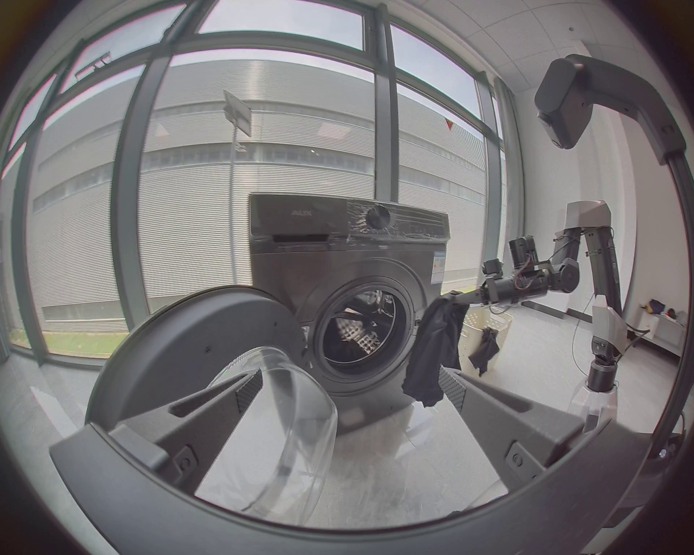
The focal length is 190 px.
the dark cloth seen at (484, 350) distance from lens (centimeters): 73.2
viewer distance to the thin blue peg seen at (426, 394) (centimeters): not found
